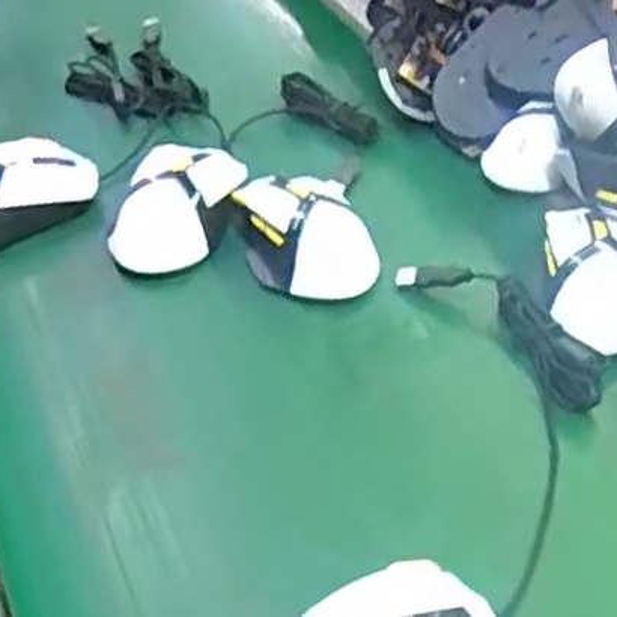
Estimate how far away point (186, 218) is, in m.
0.629
